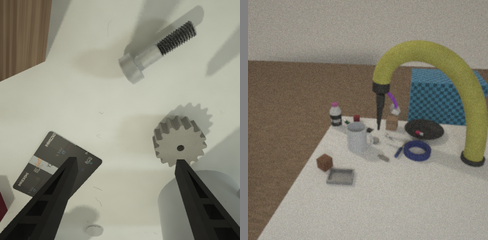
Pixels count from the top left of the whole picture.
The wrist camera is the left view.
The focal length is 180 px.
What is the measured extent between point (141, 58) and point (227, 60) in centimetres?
6.1

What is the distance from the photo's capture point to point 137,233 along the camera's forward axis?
8.68 inches

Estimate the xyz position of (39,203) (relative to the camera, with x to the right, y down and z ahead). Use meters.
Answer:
(-0.031, 0.032, 0.071)

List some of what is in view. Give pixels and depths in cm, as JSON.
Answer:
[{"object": "coin", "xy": [94, 231], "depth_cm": 21.8}, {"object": "card", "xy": [51, 161], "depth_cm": 17.2}, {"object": "gear", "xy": [177, 137], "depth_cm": 13.4}, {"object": "bolt", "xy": [155, 52], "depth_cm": 11.0}]

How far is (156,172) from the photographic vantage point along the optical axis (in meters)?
0.173

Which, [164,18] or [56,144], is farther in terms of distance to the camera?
[56,144]

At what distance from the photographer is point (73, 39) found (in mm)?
122

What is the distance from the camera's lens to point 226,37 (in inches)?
4.56

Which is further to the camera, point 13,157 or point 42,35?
point 13,157

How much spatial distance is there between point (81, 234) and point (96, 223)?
0.096ft

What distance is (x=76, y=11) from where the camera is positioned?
0.375 ft

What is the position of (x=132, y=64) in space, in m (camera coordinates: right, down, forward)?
(0.007, -0.034, 0.110)

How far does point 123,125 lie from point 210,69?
0.077 meters

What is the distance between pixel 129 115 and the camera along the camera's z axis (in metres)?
0.146

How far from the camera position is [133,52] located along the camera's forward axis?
0.406 feet

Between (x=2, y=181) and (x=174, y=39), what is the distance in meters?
0.202

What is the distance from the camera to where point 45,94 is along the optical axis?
142 mm

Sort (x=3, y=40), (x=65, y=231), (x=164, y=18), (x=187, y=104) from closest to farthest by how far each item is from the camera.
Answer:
1. (x=3, y=40)
2. (x=164, y=18)
3. (x=187, y=104)
4. (x=65, y=231)
